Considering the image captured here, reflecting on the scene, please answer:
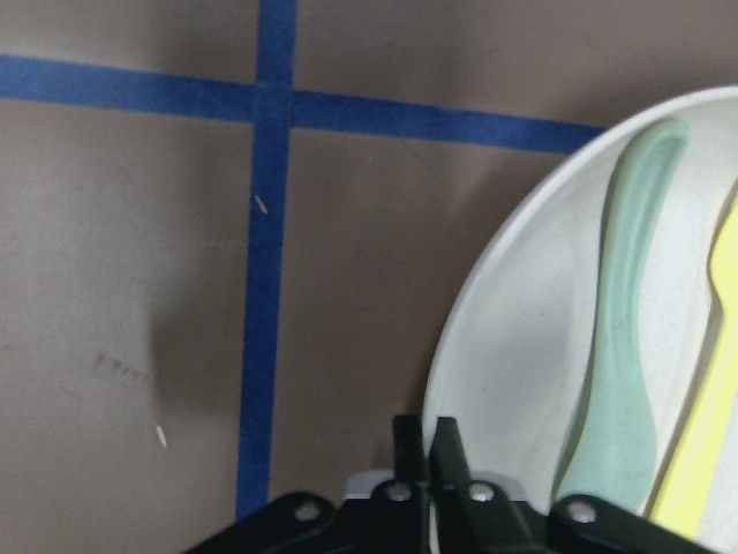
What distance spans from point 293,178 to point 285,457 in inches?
3.75

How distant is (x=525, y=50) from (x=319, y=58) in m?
0.070

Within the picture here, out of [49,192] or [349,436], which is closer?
[49,192]

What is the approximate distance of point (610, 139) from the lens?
0.542 feet

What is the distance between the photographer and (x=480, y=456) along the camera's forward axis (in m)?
0.188

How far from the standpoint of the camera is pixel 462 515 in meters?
0.102

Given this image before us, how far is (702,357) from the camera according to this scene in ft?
0.666

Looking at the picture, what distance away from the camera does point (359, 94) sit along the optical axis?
0.544ft

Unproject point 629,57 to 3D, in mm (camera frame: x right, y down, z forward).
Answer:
(89, -78, 191)

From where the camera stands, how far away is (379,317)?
186 mm

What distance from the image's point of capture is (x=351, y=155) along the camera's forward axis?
0.169 metres

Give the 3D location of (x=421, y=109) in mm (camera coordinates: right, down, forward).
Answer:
(14, -54, 173)

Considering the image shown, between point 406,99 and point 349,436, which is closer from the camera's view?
point 406,99

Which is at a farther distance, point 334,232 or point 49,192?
point 334,232

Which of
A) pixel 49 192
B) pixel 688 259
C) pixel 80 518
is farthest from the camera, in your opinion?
pixel 688 259

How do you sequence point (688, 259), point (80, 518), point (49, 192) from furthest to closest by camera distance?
point (688, 259), point (80, 518), point (49, 192)

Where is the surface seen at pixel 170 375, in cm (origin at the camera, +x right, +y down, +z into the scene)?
(-6.5, 3.1, 16.8)

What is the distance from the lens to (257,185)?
0.163 m

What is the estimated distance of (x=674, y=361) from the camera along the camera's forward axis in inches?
7.92

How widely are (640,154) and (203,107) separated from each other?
0.134 metres

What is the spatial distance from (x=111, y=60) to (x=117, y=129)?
18mm

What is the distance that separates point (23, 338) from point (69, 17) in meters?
0.088

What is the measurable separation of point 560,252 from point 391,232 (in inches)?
2.21
